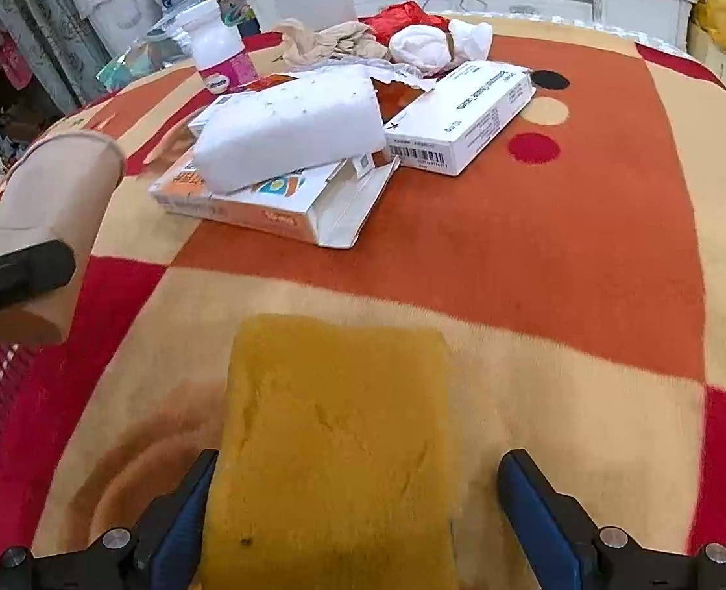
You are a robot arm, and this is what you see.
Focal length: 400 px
Give me the depth of the orange box @ (251, 201). Use cm. 18.2 cm.
What is the distance between the camera and the white carton @ (462, 117) in cm? 18.3 cm.
camera to the yellow sponge @ (335, 494) distance pls
Use cm. 8.6 cm.
Is the gap between the camera and pixel (108, 470) smaller than 10 cm? Reply YES or NO. NO.
Find the distance between the white foam block @ (290, 130) and the camera. Use cm. 16.4 cm.
